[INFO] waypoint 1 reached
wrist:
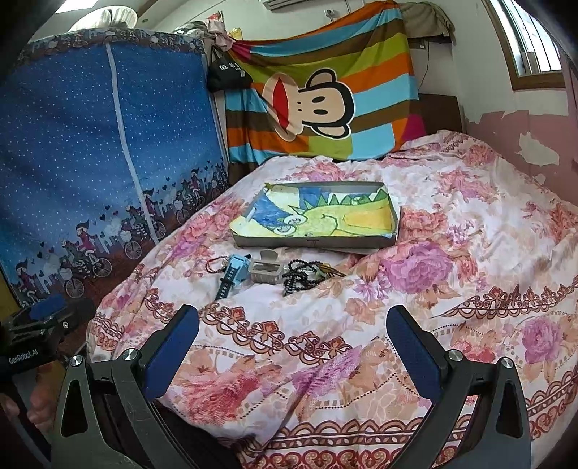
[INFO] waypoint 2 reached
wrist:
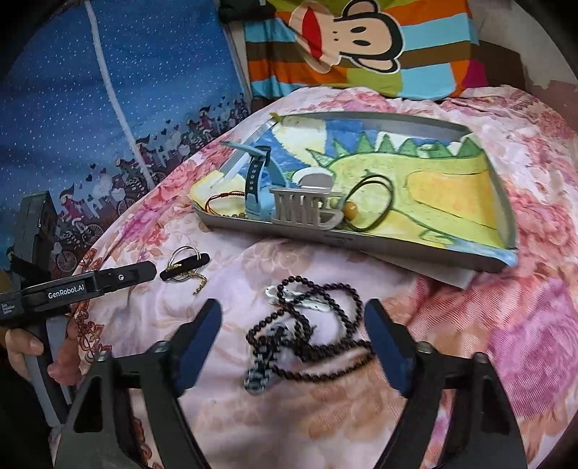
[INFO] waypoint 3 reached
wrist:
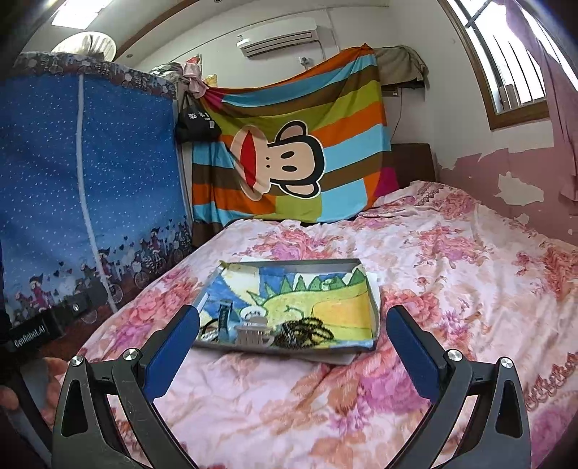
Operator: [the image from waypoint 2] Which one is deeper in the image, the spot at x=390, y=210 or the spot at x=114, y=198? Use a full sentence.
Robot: Between the spot at x=114, y=198 and the spot at x=390, y=210, the greater distance from the camera belongs to the spot at x=114, y=198.
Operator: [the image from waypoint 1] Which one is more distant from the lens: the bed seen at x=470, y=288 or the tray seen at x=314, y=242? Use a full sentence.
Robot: Of the bed seen at x=470, y=288 and the tray seen at x=314, y=242, the one with the larger depth is the tray.
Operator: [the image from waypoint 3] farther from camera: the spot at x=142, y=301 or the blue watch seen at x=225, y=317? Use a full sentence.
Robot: Of the pair the spot at x=142, y=301 and the blue watch seen at x=225, y=317, the one farther out is the spot at x=142, y=301.
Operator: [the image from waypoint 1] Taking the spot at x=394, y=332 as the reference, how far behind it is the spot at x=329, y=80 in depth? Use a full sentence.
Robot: How much farther the spot at x=329, y=80 is than the spot at x=394, y=332 from the camera: 130.4 cm.
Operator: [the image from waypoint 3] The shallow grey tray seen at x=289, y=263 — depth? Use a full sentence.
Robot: The estimated depth of the shallow grey tray seen at x=289, y=263 from the camera is 53.7 cm.
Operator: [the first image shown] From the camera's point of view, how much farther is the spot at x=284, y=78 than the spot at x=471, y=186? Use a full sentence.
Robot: Taking the spot at x=471, y=186 as the reference, the spot at x=284, y=78 is farther away by 83.5 cm.
